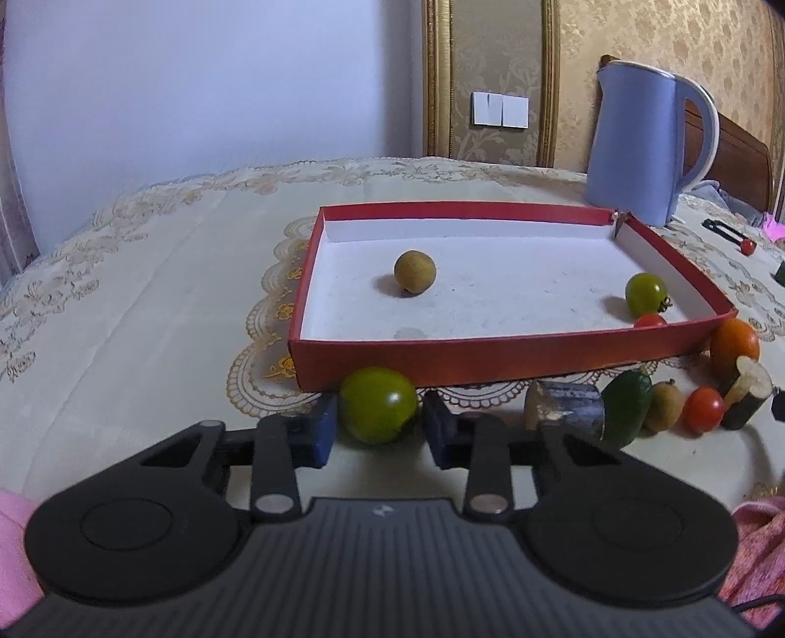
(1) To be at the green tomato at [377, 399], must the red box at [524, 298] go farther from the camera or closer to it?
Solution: Closer.
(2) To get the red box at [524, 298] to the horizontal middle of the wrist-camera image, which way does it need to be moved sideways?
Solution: Left.
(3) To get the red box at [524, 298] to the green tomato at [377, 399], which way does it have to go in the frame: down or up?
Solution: Down.
